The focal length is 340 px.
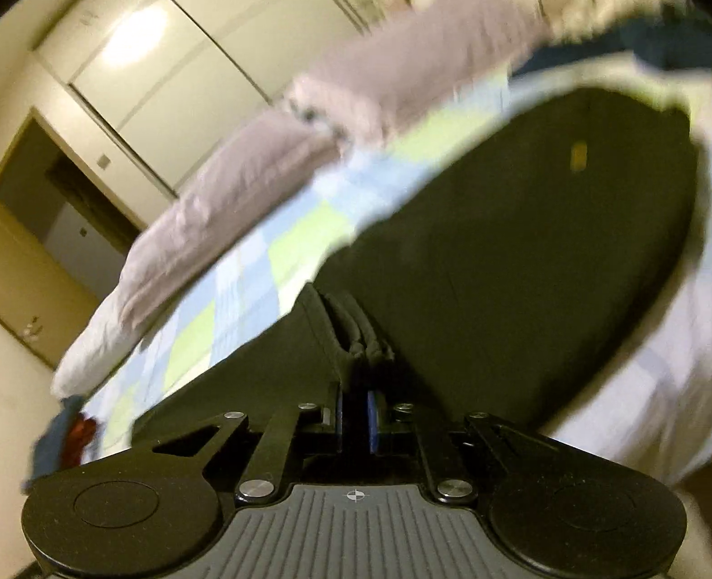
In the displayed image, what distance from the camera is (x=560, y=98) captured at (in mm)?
237

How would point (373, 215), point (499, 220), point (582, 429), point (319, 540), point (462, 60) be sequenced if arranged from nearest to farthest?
1. point (319, 540)
2. point (582, 429)
3. point (499, 220)
4. point (373, 215)
5. point (462, 60)

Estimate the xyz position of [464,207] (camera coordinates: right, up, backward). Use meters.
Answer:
(0.083, 0.064, -0.247)

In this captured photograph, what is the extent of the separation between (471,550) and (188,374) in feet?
1.79

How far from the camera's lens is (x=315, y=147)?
2.273 ft

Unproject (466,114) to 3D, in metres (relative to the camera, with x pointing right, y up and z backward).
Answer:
(0.187, 0.301, -0.502)

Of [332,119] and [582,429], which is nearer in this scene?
[582,429]

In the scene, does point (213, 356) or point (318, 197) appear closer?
point (213, 356)

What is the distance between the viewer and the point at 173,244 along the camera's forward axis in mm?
727

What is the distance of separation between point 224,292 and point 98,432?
1.665 feet

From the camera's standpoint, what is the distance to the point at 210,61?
1.62 metres

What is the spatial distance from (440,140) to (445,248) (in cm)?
33.8

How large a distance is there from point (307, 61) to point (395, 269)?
2.16 metres

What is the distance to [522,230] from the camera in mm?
203

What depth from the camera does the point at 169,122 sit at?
172.1cm

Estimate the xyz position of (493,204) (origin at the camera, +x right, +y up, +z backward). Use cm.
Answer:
(10.1, 6.4, -23.1)

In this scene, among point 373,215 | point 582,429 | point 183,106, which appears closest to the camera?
point 582,429

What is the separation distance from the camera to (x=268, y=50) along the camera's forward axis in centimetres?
169.9

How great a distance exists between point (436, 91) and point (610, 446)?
69.5cm

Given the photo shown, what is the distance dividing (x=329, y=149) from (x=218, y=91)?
1616mm

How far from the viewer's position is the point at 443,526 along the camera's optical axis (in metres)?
0.04

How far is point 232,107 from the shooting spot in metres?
1.82

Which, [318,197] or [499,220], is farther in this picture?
[318,197]
